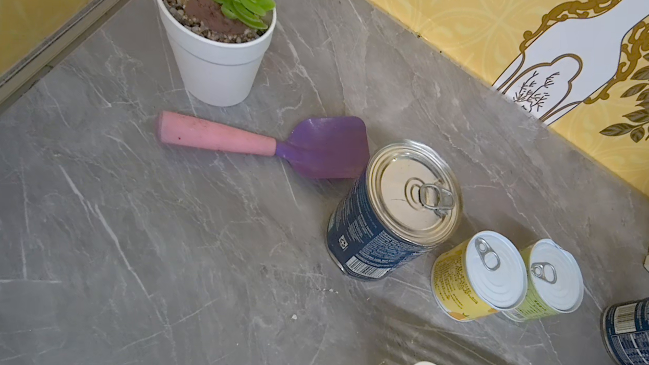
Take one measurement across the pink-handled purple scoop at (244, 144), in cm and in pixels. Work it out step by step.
Physical size ≈ 19.4 cm
Edge pixels: (165, 143), (368, 148)
Size in pixels = √((368 − 165)² + (148 − 143)²) = 203 px
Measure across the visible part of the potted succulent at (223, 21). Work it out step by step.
Physical size ≈ 8.9 cm
Edge pixels: (169, 41), (274, 4)
Size in pixels = √((274 − 169)² + (41 − 4)²) = 111 px
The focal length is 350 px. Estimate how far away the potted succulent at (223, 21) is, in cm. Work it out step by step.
Distance = focal length × physical size / size in pixels = 350 × 8.9 / 111 = 28.1 cm
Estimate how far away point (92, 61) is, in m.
0.32
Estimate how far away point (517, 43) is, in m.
0.51
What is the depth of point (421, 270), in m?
0.38
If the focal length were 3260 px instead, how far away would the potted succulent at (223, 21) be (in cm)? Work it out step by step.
Distance = focal length × physical size / size in pixels = 3260 × 8.9 / 111 = 261.4 cm
